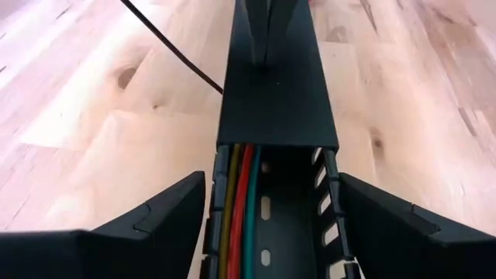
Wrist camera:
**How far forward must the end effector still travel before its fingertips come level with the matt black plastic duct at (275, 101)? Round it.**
1 in

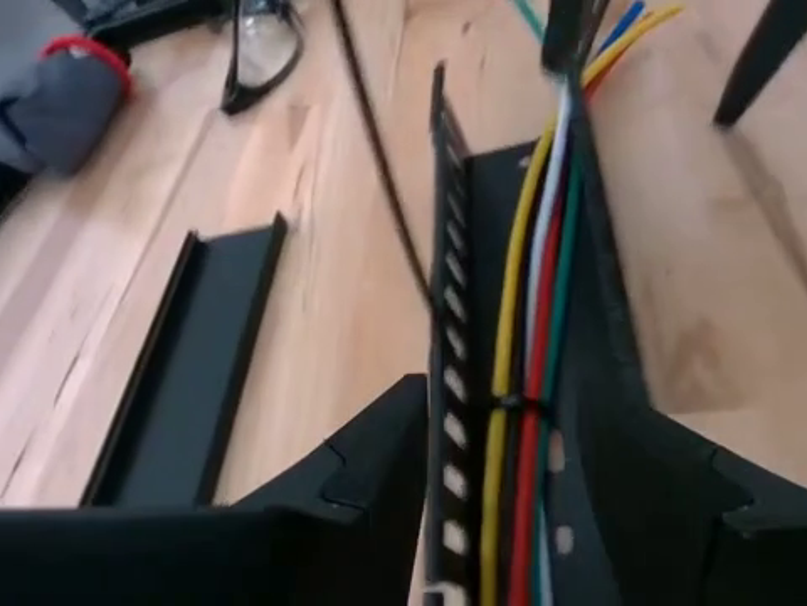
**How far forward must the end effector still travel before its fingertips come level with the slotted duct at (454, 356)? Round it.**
2 in

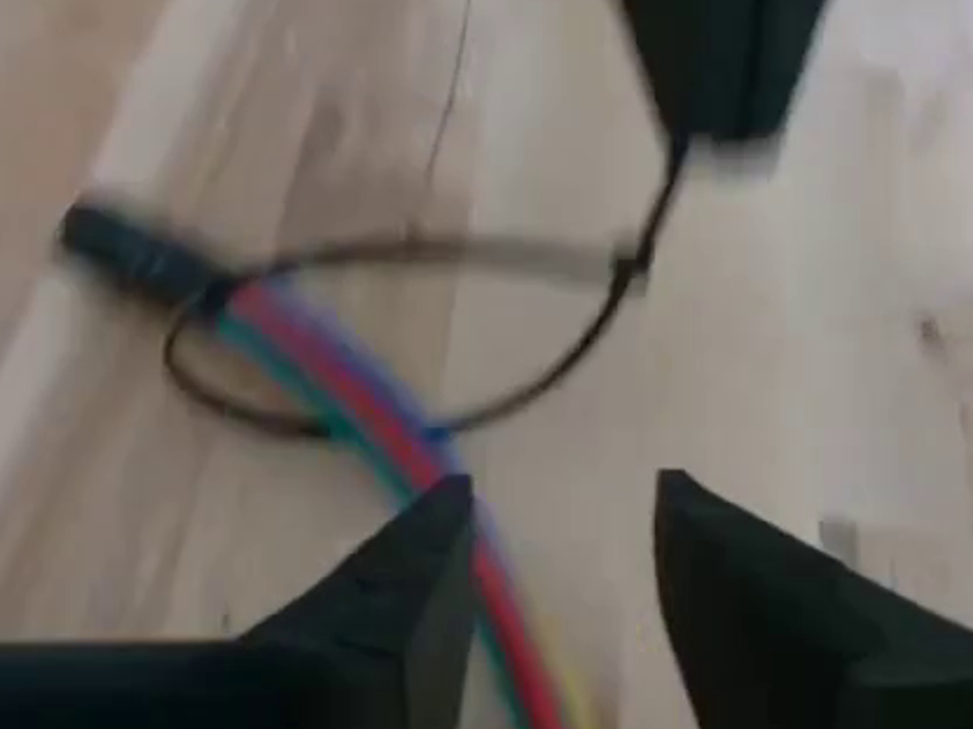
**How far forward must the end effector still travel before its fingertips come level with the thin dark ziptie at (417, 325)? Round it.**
3 in

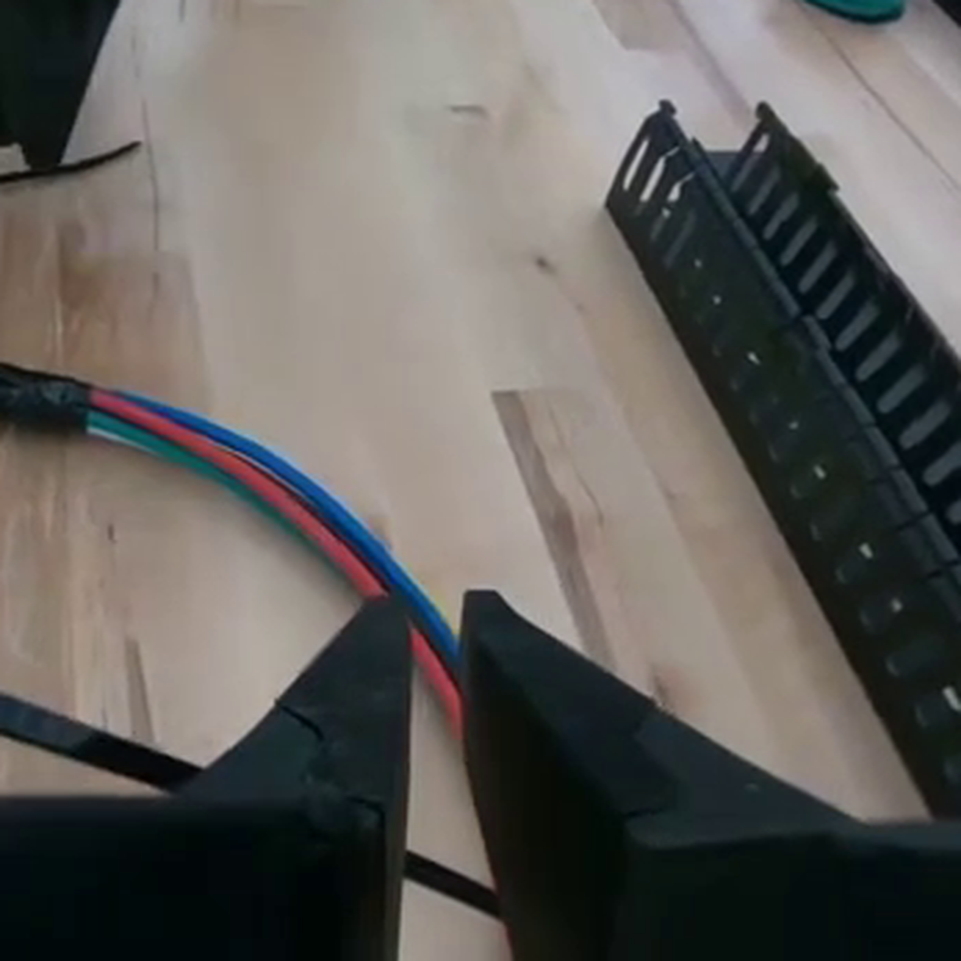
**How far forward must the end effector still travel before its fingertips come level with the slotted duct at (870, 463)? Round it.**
5 in

